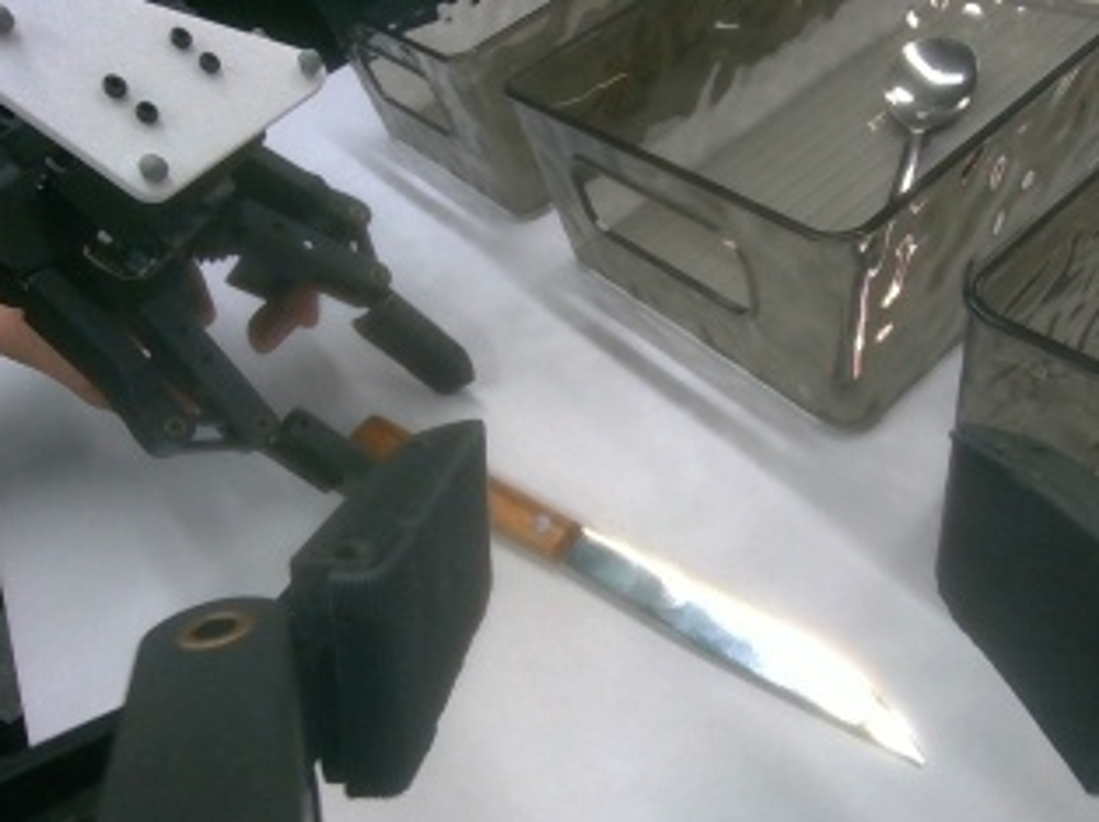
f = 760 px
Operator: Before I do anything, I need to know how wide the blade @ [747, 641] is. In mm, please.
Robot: Just about 15 millimeters.
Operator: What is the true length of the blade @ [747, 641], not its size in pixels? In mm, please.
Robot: It's about 103 millimeters long.
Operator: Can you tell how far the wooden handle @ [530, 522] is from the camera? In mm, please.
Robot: 232 millimeters.
